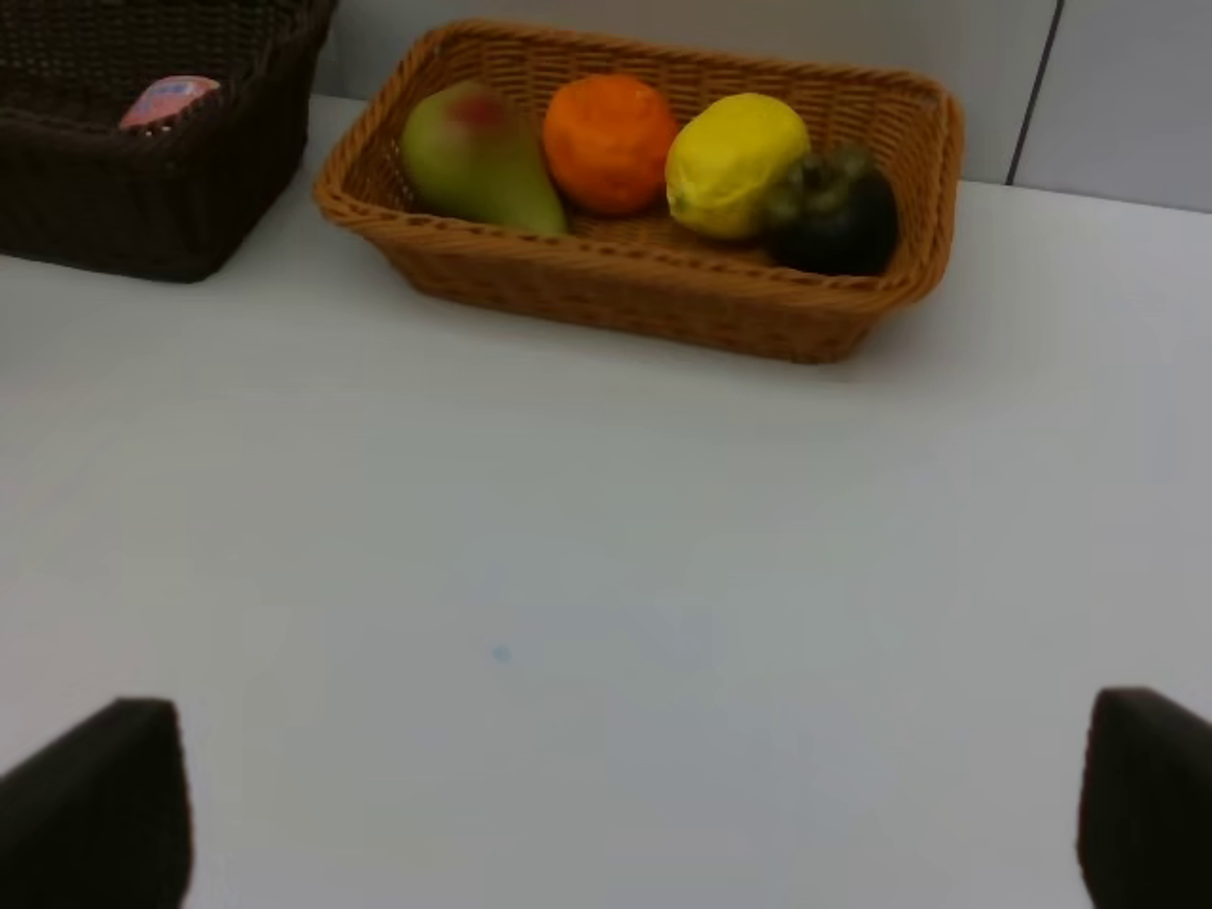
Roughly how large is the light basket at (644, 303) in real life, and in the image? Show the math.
Real size ≈ 29.6 cm
Edge pixels: (332, 154), (953, 229)
Size in pixels = sqrt((953 - 332)^2 + (229 - 154)^2) = 626 px
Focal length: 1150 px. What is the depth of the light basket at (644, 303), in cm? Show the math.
Distance = focal length * real size / size in pixels = 1150 * 29.6 / 626 = 54.4 cm
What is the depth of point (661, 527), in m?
0.487
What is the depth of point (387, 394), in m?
0.535
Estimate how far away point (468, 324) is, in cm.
57.0
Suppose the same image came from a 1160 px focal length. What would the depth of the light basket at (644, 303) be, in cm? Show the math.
Distance = focal length * real size / size in pixels = 1160 * 29.6 / 626 = 54.8 cm
